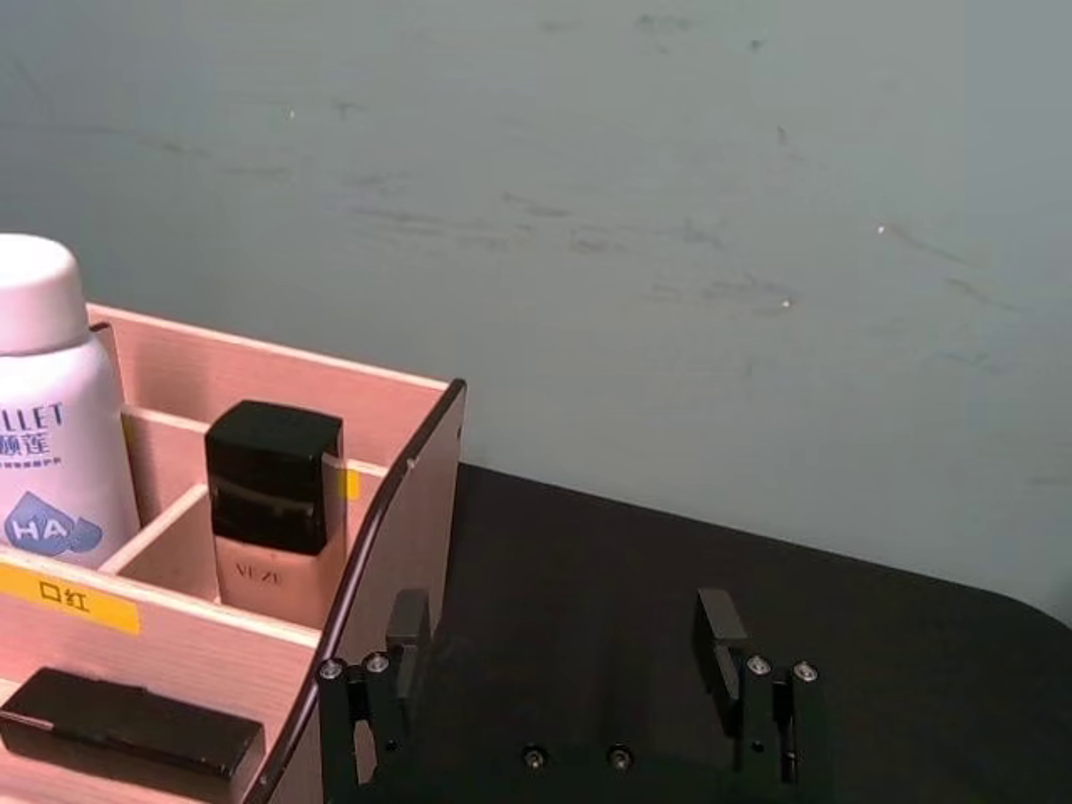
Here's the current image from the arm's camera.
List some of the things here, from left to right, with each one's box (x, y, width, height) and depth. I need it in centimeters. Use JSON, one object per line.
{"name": "wooden organizer box", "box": [0, 305, 466, 499], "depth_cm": 19.8}
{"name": "white plastic bottle", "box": [0, 233, 139, 335], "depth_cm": 21.2}

